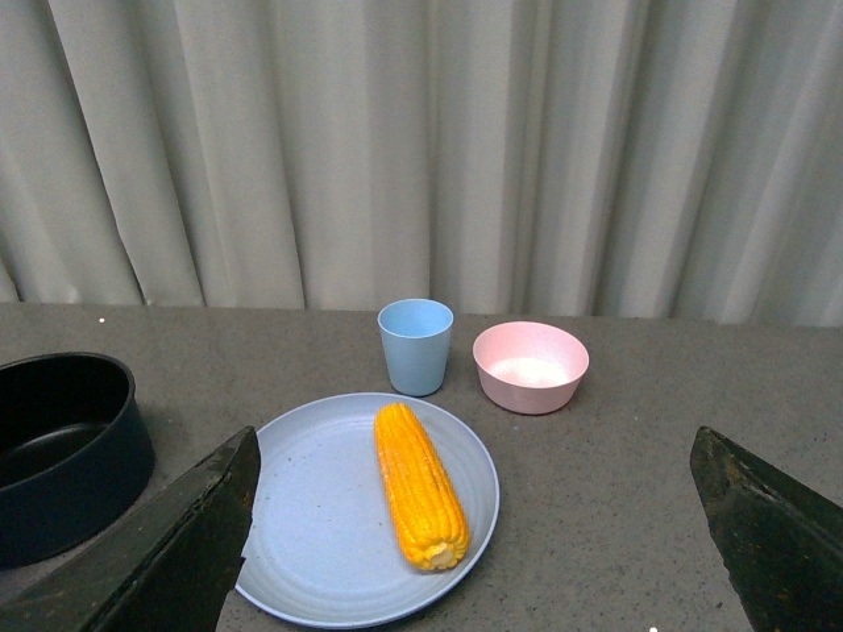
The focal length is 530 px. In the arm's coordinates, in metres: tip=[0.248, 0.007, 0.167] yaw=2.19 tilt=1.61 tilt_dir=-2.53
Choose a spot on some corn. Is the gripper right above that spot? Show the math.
Corn: at (428, 516)
Spot straight below the gripper: below the image
Error right in the image ≈ -0.010 m
Error up in the image ≈ 0.182 m
Image right, in the arm's axes = (cos(yaw), sin(yaw)) = (cos(2.19), sin(2.19)) = (-0.580, 0.814)
Image up, in the arm's axes = (-sin(yaw), cos(yaw)) = (-0.814, -0.580)
Move = error right × image right + error up × image up = -0.010 × (-0.580, 0.814) + 0.182 × (-0.814, -0.580) = (-0.142, -0.114) m
New position = tip + move = (0.248, 0.007) + (-0.142, -0.114) = (0.106, -0.107) m
Length of the move = √((-0.142)² + (-0.114)²) = 0.182 m
Lined up (within 0.02 m)? 0.182 ≥ 0.02, so no
